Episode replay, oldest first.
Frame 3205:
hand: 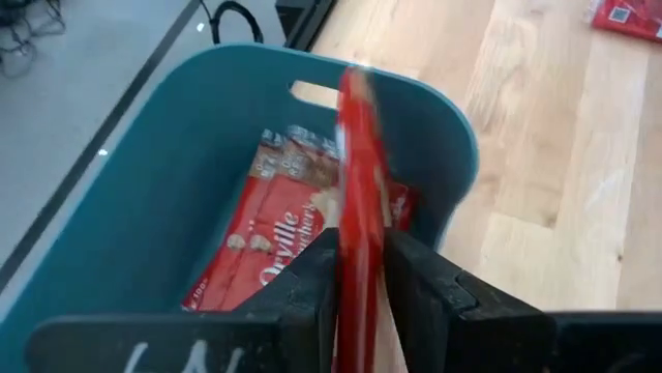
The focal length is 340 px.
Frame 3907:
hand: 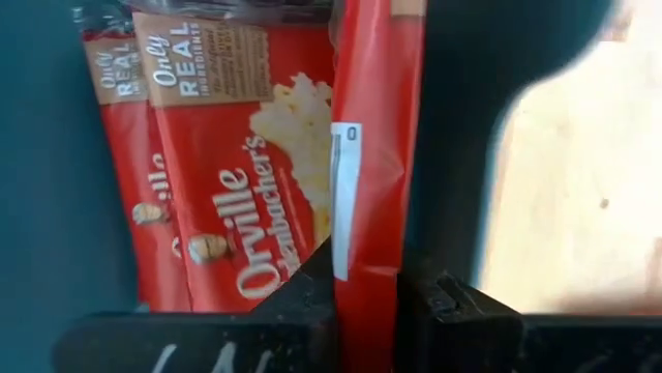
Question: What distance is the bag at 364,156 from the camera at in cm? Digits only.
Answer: 6

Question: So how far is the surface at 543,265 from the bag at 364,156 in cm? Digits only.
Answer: 18

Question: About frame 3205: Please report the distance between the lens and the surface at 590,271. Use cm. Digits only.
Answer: 24

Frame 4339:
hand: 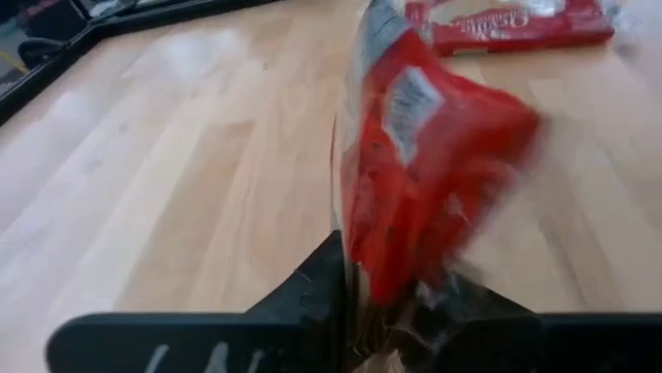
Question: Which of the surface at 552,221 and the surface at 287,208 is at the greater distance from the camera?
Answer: surface at 287,208

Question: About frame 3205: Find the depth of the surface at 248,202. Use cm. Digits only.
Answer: 24

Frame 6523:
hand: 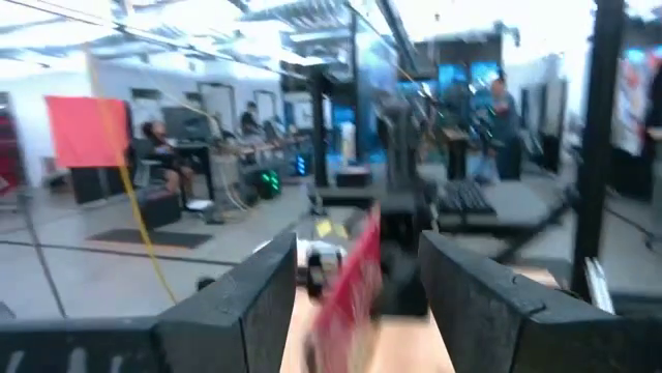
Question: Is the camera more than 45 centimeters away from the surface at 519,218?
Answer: yes

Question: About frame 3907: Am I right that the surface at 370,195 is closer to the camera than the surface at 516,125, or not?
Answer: yes

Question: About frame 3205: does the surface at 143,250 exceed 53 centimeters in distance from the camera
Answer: no

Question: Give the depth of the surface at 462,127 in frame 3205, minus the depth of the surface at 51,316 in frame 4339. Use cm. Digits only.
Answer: -3

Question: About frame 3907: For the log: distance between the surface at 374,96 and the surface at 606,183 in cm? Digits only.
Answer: 19

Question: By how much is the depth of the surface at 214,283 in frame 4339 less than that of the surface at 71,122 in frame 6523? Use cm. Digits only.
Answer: 423

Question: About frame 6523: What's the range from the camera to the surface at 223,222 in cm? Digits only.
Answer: 432

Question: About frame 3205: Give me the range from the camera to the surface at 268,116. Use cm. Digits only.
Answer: 24

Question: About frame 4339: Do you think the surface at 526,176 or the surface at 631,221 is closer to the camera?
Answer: surface at 631,221

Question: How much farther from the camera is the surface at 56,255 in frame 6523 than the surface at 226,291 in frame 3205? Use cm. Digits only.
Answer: 316

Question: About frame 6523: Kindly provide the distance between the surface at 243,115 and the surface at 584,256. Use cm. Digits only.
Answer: 529

